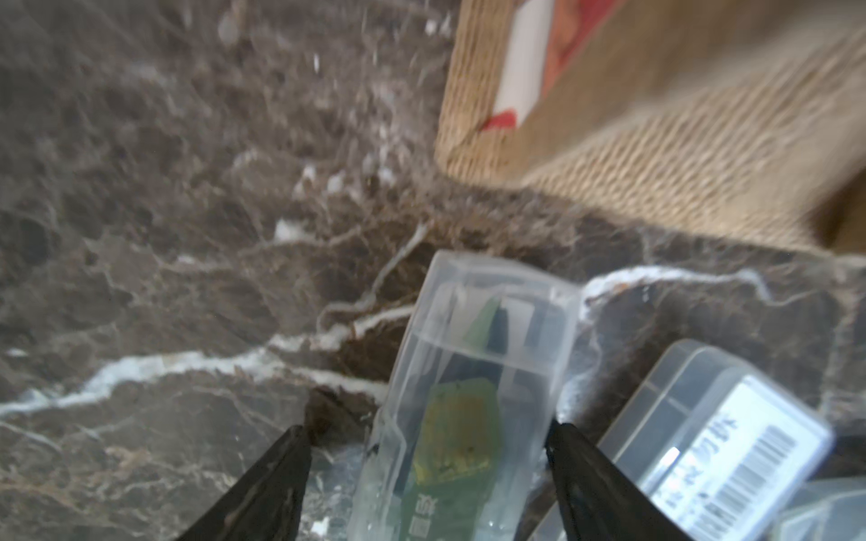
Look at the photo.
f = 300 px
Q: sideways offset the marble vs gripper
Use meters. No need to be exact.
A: Left 0.06 m.
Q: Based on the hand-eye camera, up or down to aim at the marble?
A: Up.
